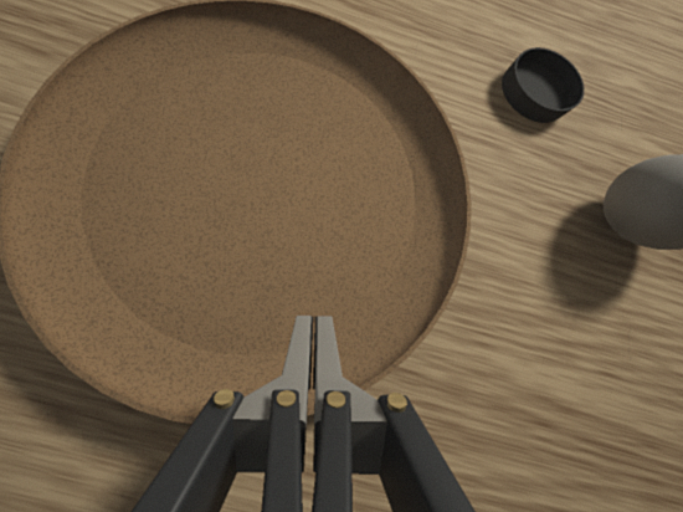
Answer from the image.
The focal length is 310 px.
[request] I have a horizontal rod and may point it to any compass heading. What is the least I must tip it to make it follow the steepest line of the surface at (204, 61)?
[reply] roughly 3°
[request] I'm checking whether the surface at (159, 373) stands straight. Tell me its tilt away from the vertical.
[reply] roughly 68°
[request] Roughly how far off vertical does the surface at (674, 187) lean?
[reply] roughly 41°
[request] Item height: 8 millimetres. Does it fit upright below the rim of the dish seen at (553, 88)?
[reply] yes
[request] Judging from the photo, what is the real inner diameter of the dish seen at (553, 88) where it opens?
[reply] roughly 52 millimetres
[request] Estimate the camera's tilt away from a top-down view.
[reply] roughly 16°
